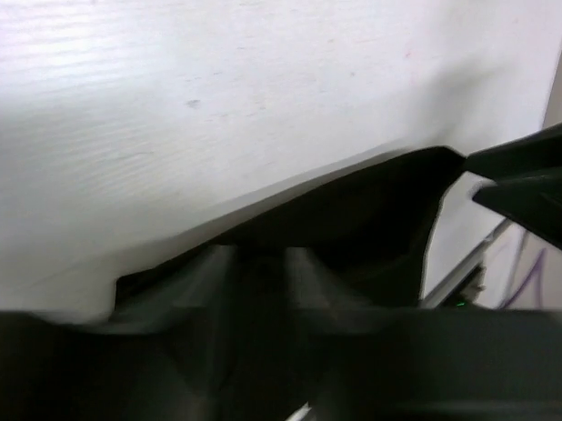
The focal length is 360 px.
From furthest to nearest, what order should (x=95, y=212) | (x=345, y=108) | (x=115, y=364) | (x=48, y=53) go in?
1. (x=345, y=108)
2. (x=95, y=212)
3. (x=48, y=53)
4. (x=115, y=364)

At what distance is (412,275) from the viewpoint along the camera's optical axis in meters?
0.34

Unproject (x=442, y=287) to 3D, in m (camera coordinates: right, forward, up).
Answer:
(0.216, 0.480, -0.104)

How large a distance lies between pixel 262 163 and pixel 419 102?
0.16 m

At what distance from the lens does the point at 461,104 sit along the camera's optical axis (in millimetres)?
339

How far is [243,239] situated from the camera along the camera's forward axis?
199 mm

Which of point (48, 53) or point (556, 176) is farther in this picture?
point (556, 176)

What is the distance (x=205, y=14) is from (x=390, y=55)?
5.63 inches

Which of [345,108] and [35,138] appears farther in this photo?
[345,108]

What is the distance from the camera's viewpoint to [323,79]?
0.681 ft

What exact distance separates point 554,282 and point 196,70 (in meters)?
0.80

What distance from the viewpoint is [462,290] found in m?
0.54

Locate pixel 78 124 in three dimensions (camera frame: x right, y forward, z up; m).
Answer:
(-0.075, 0.130, 0.032)

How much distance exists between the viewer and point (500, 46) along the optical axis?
0.36m

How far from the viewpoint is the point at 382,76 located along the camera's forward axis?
0.24 meters

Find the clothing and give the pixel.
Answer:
[352,202]

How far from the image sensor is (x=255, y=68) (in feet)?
0.57

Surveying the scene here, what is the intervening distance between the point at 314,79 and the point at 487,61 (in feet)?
0.79
